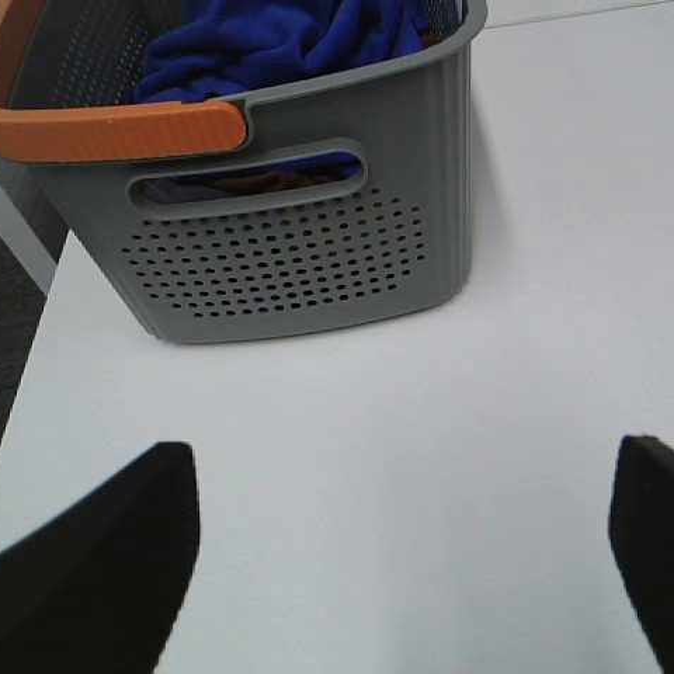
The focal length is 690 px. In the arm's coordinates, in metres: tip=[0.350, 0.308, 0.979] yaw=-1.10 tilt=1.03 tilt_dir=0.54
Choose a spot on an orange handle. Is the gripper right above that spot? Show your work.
Orange handle: at (97, 127)
Spot straight below the gripper: below the picture
Gap right in the picture ~ -0.142 m
Gap up in the picture ~ 0.206 m
Picture right, in the arm's axes = (cos(yaw), sin(yaw)) = (cos(-1.10), sin(-1.10)) = (0.454, -0.891)
Picture up, in the arm's axes = (-sin(yaw), cos(yaw)) = (0.891, 0.454)
Move = gap right * picture right + gap up * picture up = -0.142 * (0.454, -0.891) + 0.206 * (0.891, 0.454) = (0.119, 0.220) m
Goal = tip + move = (0.350, 0.308) + (0.119, 0.220) = (0.469, 0.528) m
Length of the move = sqrt(0.119**2 + 0.220**2) = 0.250 m
Lined up (within 0.02 m)? 0.250 >= 0.02, so no
